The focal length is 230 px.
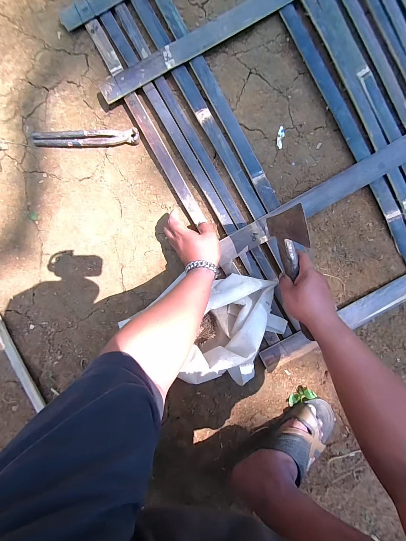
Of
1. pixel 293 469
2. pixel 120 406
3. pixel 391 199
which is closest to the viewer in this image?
pixel 120 406

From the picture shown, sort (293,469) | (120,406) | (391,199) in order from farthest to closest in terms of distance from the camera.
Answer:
(391,199) → (293,469) → (120,406)

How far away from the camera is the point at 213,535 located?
0.197 metres

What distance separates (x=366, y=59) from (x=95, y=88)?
1.925 feet

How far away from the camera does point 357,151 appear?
50.3 cm

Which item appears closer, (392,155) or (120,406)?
(120,406)

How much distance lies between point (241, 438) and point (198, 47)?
0.859 metres

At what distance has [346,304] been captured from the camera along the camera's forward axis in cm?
54.1

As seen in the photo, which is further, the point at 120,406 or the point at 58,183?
the point at 58,183

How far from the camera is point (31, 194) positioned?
0.517 m

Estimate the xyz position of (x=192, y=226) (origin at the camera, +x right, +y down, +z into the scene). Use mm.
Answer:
(-25, -99, 524)

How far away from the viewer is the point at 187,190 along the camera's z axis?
0.502 m

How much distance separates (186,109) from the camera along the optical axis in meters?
0.515

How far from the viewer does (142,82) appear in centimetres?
48.3

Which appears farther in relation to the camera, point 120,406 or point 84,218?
point 84,218

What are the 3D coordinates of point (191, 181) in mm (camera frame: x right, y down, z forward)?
(-26, -201, 528)

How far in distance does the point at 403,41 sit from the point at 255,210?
1.580 feet

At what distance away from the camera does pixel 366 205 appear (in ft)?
1.745

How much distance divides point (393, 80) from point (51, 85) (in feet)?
2.429

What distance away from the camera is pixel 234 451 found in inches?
21.22

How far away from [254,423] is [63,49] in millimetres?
932

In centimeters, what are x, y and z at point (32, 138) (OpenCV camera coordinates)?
(-36.7, -28.4, 50.0)

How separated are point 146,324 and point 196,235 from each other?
198 mm
